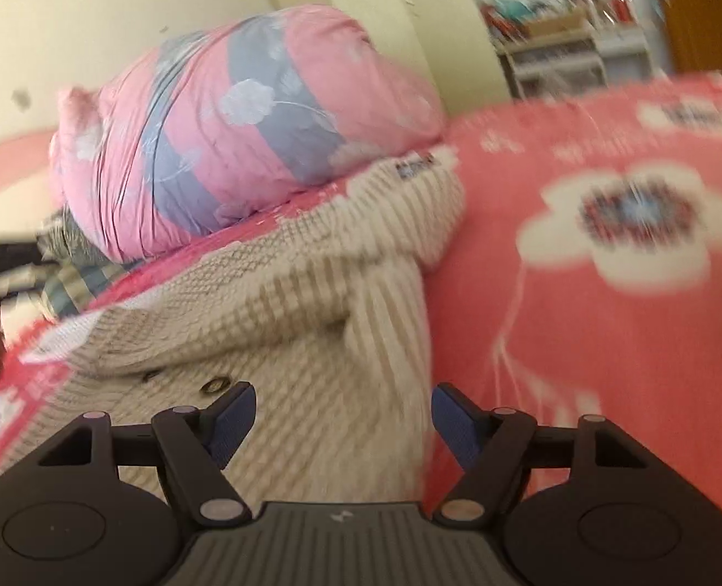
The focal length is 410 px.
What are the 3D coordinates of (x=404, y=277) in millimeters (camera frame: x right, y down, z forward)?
(32, -12, 300)

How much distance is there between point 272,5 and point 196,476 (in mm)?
2573

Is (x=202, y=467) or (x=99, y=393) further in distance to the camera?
(x=99, y=393)

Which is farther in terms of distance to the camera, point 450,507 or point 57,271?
point 57,271

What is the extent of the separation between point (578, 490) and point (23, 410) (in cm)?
64.5

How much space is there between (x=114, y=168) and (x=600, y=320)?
36.76 inches

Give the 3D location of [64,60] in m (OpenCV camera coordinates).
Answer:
(-1.045, -0.843, 0.998)

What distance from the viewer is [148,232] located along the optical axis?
859 mm

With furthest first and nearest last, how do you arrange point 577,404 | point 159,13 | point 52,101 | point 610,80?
point 610,80
point 159,13
point 52,101
point 577,404

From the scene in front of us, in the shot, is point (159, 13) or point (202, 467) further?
point (159, 13)

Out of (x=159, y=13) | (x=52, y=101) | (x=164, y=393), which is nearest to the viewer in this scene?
(x=164, y=393)

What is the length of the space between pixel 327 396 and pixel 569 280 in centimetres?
19.8

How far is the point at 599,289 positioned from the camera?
0.259 meters

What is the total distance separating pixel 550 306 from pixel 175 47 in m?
1.013

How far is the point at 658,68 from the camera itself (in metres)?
1.398

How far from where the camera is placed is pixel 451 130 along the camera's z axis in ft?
3.036

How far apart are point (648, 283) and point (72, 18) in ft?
5.953

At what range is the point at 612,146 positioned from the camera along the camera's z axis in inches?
18.75

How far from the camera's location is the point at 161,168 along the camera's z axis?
787mm

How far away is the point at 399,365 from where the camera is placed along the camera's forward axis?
0.707 ft

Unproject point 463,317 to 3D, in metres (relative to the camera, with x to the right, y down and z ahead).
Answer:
(0.077, 0.018, 0.302)

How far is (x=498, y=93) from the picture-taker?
5.909 ft

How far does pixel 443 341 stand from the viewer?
28.6 cm
